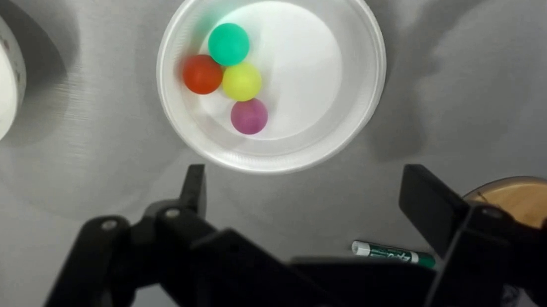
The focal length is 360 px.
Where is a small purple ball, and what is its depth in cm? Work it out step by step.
Position in the image: (249, 115)
Edge pixels: (231, 121), (267, 114)
Span in the image = √((267 − 231)² + (121 − 114)²) = 37 px
Physical span ≈ 3.7 cm
Distance = focal length × physical span ÷ span in the image = 360 × 3.7 ÷ 37 = 36.0 cm
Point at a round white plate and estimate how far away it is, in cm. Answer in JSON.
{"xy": [309, 62], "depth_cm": 36.9}
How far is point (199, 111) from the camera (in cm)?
39.0
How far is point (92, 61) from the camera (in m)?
0.37
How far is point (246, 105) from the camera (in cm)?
36.6
